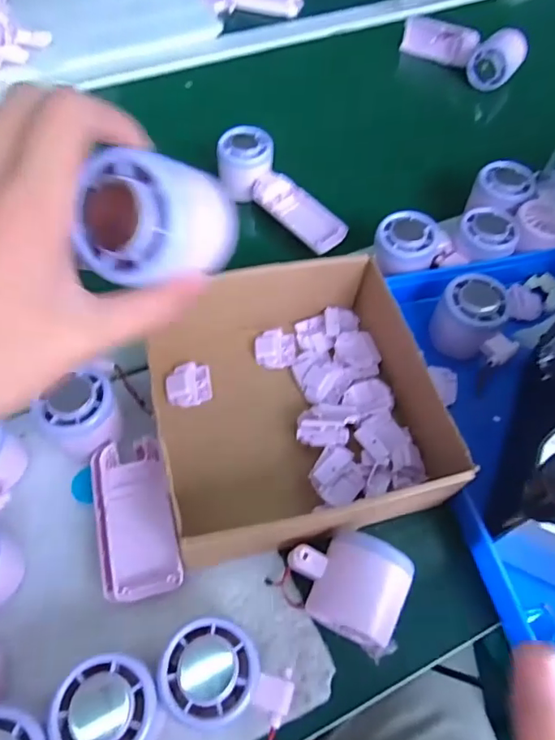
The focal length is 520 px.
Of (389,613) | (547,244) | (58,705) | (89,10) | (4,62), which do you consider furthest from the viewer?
(89,10)

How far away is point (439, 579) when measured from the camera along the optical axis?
40.8 cm

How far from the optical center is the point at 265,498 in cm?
40.2

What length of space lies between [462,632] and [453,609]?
0.056 ft

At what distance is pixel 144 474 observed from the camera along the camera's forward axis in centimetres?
37.5

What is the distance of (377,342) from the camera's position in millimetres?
454

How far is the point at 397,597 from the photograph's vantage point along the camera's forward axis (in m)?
0.327

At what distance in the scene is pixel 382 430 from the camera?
40.6cm

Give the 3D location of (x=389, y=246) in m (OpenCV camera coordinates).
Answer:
(0.101, -0.112, 0.472)

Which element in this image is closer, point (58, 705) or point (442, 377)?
point (58, 705)

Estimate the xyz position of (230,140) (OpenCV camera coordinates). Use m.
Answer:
(-0.049, -0.237, 0.541)

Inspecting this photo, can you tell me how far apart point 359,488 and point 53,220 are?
0.928 ft

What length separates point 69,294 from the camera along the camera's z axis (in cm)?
20.0

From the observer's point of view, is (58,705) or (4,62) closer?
(58,705)

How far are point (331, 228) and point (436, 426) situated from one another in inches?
9.67

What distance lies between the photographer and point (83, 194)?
0.710 ft

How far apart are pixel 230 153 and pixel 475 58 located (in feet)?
1.305

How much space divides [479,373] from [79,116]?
0.365m

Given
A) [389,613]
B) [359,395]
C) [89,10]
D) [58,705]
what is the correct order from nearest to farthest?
[58,705]
[389,613]
[359,395]
[89,10]

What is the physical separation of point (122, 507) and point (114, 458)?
37 mm

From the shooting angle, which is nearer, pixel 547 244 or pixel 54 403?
pixel 54 403

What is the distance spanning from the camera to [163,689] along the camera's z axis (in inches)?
11.06

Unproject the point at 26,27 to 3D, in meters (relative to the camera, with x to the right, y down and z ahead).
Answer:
(-0.345, -0.470, 0.720)
